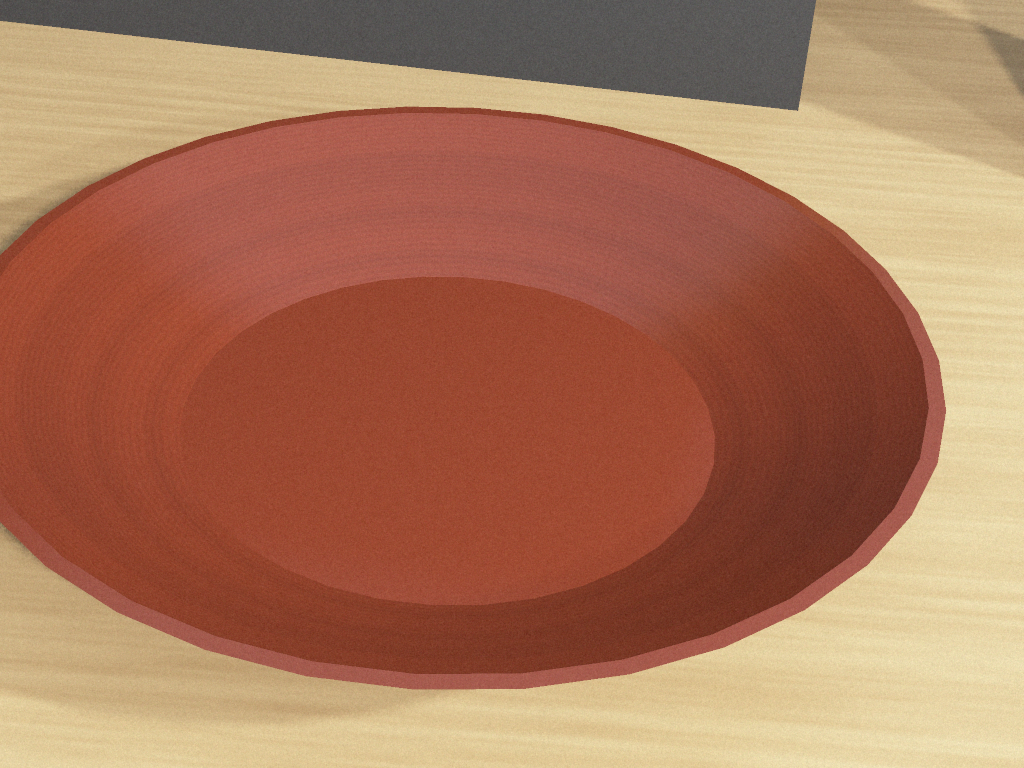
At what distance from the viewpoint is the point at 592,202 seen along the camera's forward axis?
37.0 cm

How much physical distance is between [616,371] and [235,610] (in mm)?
106

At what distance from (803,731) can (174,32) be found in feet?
0.900

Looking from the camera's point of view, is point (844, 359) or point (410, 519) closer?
point (410, 519)

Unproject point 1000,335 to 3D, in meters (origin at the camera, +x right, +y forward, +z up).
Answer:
(0.103, 0.363, 0.010)

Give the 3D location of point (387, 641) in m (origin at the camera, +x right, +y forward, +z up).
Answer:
(-0.019, 0.262, -0.039)

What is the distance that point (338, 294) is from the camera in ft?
1.169

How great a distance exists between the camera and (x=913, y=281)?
379 mm

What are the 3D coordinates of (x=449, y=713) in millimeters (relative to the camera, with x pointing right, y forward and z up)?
(-10, 269, -52)

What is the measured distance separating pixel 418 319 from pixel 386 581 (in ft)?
0.257

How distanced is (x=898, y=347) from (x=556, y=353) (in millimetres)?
68

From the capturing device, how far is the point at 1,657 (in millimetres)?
275

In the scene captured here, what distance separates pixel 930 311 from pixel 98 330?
17.4cm

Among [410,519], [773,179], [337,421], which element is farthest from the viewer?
[773,179]

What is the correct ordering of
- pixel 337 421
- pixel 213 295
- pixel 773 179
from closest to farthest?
pixel 337 421 → pixel 213 295 → pixel 773 179

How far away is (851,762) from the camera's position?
10.45 inches

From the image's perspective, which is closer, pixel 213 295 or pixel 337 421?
pixel 337 421

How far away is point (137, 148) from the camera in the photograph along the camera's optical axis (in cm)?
41.0

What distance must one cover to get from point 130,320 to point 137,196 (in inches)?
1.24

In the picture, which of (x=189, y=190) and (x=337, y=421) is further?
(x=189, y=190)

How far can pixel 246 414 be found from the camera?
322mm

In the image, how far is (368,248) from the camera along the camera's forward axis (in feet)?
1.197

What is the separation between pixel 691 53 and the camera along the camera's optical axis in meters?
0.438
